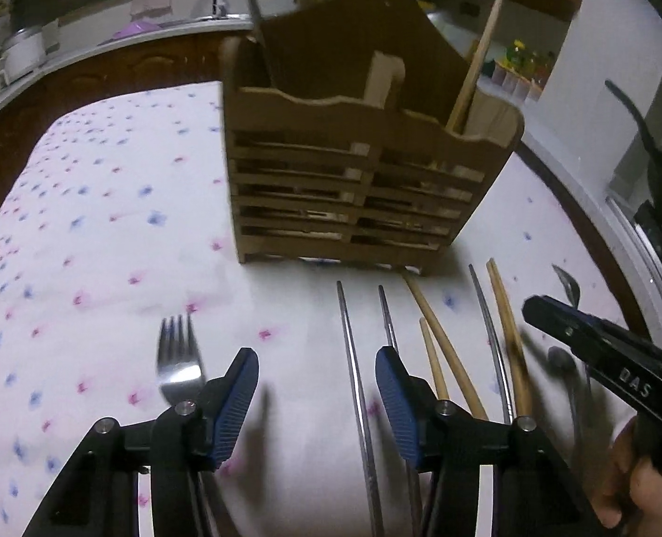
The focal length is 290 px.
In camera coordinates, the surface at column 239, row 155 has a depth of thirteen centimetres.
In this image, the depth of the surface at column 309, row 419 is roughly fourteen centimetres.
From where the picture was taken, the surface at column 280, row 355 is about sixteen centimetres away.
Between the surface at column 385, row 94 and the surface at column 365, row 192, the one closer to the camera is the surface at column 385, row 94.
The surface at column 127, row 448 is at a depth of six centimetres.
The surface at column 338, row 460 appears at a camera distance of thirteen centimetres.
